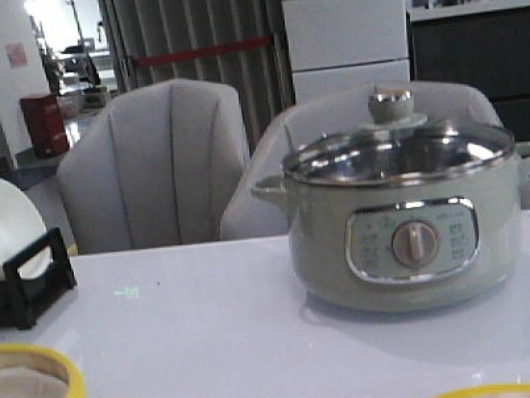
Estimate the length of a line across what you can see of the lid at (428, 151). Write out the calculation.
Actual size ~ 22.9 cm
Edges: (284, 170), (513, 141)
Size in pixels = sqrt((513 - 284)**2 + (170 - 141)**2) = 231 px
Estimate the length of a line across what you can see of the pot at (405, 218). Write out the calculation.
Actual size ~ 17.9 cm
Edges: (394, 130), (418, 308)
Size in pixels = sqrt((418 - 394)**2 + (308 - 130)**2) = 180 px
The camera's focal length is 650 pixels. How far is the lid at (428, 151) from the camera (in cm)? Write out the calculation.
Distance = focal length * actual size / size in pixels = 650 * 22.9 / 231 = 64.4 cm
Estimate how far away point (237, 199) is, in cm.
99.8
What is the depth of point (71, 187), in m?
1.52
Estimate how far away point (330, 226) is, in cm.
60.3
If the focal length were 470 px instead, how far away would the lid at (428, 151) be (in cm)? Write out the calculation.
Distance = focal length * actual size / size in pixels = 470 * 22.9 / 231 = 46.6 cm
